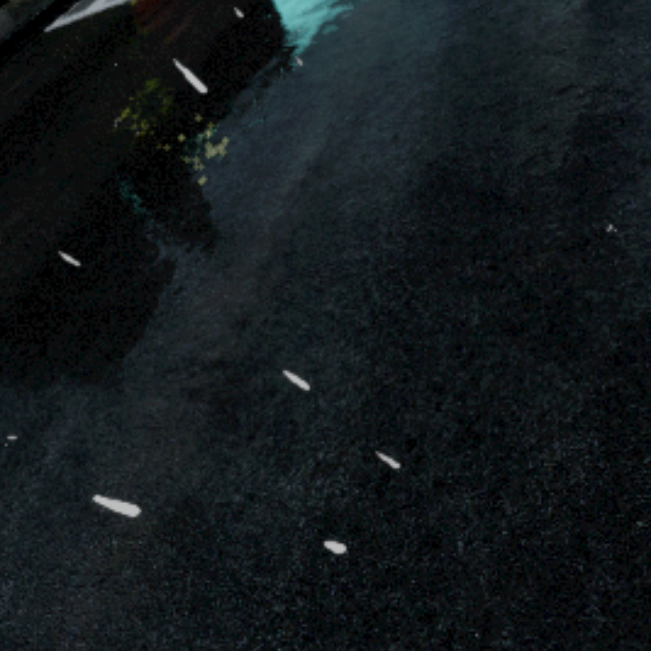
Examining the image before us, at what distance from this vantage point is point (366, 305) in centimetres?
500

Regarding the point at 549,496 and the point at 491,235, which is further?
the point at 491,235

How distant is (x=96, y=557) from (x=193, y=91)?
6.40 metres

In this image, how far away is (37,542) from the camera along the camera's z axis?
4.65 metres

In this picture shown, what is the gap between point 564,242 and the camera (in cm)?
470

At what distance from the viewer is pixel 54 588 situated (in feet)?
14.3

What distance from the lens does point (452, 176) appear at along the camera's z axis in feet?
18.6

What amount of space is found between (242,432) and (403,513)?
3.84 ft

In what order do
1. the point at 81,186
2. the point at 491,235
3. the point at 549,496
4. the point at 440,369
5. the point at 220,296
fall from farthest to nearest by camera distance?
the point at 81,186 > the point at 220,296 > the point at 491,235 > the point at 440,369 > the point at 549,496

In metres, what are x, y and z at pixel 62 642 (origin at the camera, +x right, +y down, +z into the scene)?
(-1.30, 1.49, 4.09)

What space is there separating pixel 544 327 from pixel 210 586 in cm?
212

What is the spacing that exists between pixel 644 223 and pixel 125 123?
6801 millimetres

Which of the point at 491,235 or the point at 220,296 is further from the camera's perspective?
the point at 220,296

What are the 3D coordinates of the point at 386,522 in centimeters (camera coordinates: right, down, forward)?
(26, 86, 384)

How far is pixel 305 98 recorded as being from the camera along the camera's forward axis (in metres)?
7.73

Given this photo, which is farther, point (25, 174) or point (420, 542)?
point (25, 174)

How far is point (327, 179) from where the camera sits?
20.8 feet

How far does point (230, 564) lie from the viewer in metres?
4.02

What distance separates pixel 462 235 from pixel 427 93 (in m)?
2.19

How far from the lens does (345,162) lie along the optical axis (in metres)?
6.44

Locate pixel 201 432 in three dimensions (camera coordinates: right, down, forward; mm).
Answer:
(-748, 585, 4765)

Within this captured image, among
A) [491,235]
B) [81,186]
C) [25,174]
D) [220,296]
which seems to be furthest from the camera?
[25,174]

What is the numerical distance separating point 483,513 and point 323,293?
201 centimetres
